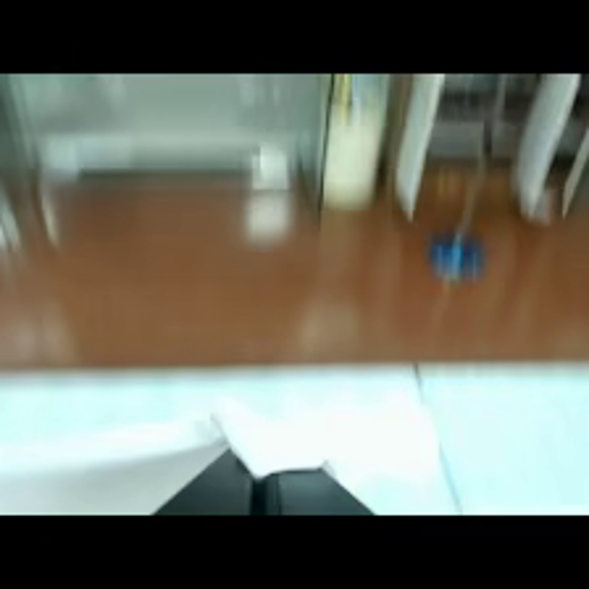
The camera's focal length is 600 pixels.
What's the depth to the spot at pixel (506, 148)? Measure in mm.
approx. 1120mm
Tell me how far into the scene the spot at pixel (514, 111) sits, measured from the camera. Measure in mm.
approx. 1070mm
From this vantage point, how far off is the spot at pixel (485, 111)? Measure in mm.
approx. 1065mm
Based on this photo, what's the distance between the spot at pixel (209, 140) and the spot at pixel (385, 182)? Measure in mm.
approx. 336mm
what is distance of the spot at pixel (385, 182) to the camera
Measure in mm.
approx. 1125mm
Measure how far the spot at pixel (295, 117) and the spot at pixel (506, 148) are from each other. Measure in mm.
approx. 396mm
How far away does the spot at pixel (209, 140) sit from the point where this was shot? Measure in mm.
approx. 1103mm
